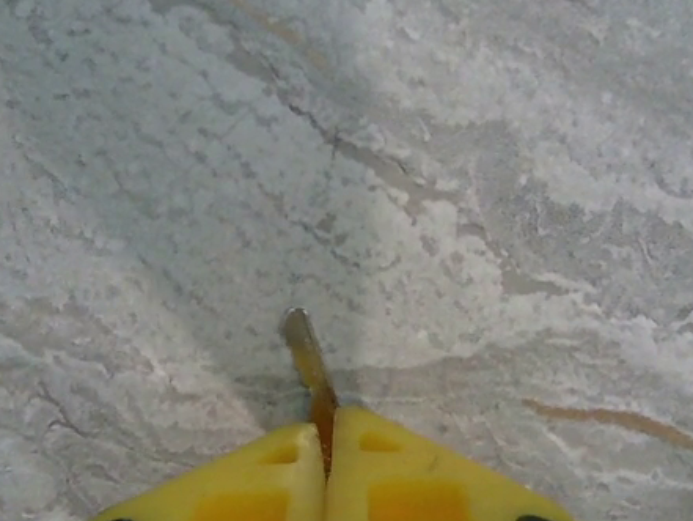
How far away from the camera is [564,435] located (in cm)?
9.9

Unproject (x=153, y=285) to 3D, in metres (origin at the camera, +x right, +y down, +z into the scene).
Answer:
(-0.031, 0.004, 0.097)

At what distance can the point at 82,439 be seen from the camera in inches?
3.94

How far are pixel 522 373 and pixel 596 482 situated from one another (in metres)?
0.021

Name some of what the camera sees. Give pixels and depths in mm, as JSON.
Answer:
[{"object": "key", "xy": [304, 348], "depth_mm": 98}]

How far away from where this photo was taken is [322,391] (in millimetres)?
99

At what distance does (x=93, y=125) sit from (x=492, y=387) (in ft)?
0.247

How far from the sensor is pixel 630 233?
0.095 meters

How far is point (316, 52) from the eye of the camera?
3.64 inches

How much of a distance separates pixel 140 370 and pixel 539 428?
0.210 ft

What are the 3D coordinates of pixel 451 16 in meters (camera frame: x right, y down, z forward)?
(0.016, -0.037, 0.092)

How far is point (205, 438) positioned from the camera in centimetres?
10.0

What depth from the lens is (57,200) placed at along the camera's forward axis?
9.5 centimetres

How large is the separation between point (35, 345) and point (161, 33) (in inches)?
2.13

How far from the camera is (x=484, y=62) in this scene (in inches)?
3.64
